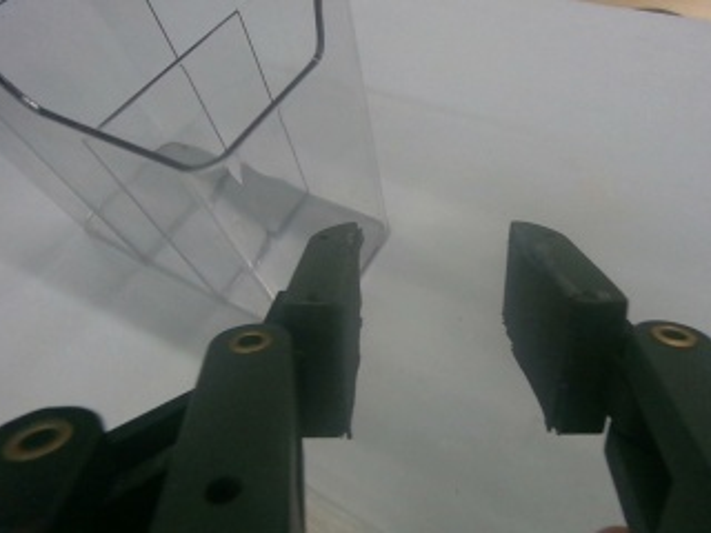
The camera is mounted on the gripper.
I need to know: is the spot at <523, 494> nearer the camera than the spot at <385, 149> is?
yes
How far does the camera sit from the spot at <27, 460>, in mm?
58
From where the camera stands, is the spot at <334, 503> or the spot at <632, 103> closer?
spot at <334, 503>
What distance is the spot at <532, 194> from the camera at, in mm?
191
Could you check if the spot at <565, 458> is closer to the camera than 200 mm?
yes
